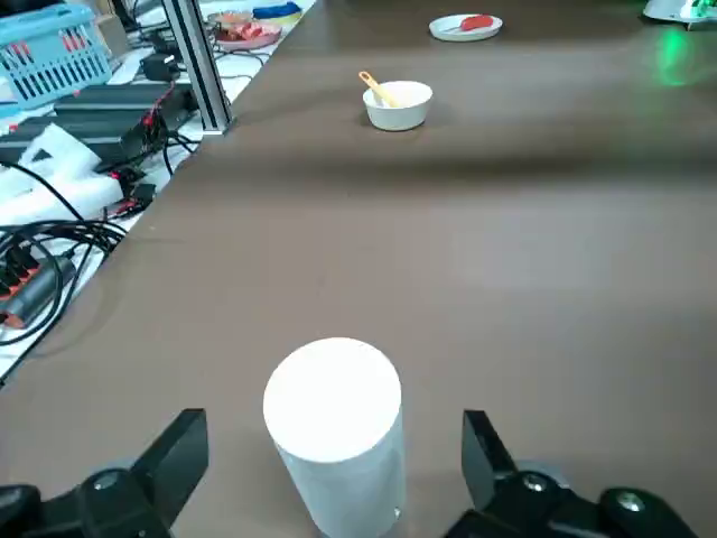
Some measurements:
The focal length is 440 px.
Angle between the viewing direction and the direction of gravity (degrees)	47
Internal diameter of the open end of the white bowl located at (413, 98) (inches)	4
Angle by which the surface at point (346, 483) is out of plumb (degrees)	0
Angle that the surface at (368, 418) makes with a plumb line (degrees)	86
